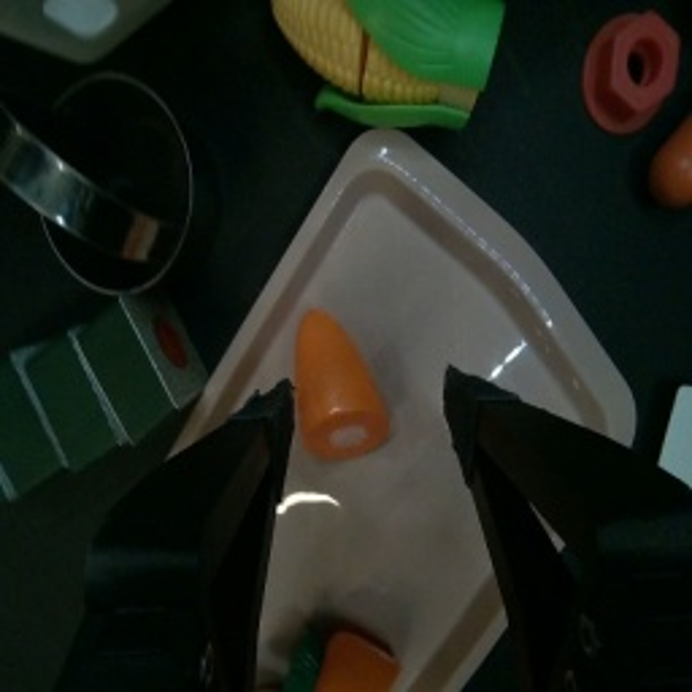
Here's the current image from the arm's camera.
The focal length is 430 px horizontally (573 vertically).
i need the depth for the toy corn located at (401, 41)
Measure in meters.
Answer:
0.135 meters or so.
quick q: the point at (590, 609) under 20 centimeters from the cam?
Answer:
yes
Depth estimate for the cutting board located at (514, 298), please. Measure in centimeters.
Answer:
Roughly 17.4 centimeters.
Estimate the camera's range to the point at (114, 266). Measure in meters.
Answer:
Roughly 0.157 meters from the viewpoint.
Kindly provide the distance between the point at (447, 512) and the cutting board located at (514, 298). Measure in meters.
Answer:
Roughly 0.077 meters.
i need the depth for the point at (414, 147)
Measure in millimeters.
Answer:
Estimated at 166 millimeters.
